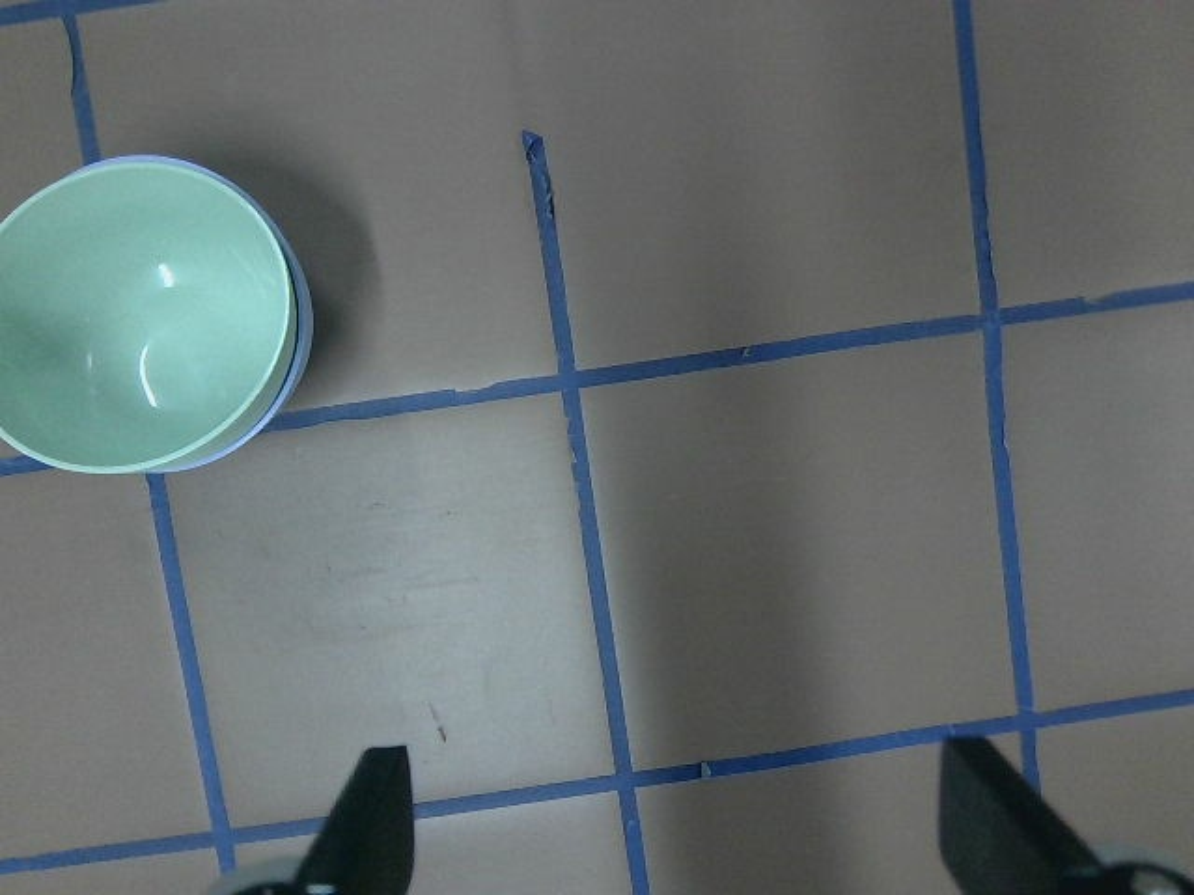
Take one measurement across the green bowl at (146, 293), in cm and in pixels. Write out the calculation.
True size ≈ 14.8 cm
Edges: (148, 159), (148, 468)
Apparent size = 468 − 159 = 309 px
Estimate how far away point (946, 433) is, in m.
0.494
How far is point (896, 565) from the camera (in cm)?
50.2
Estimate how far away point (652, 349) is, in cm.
48.7
